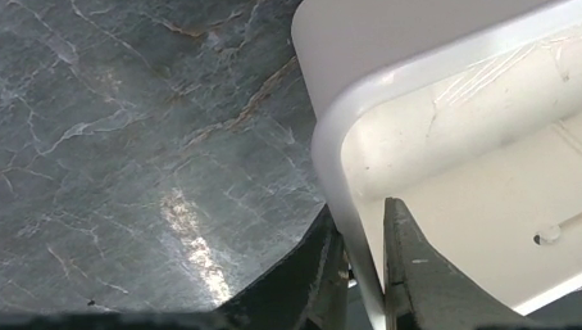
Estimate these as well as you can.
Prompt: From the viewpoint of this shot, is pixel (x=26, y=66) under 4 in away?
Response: no

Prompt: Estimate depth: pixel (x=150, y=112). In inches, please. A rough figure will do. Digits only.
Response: 6

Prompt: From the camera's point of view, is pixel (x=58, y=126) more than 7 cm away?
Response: yes

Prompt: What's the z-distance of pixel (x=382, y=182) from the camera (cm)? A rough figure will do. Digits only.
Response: 18

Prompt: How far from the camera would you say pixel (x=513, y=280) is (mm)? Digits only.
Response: 156

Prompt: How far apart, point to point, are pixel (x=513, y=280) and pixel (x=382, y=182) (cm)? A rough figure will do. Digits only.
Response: 5

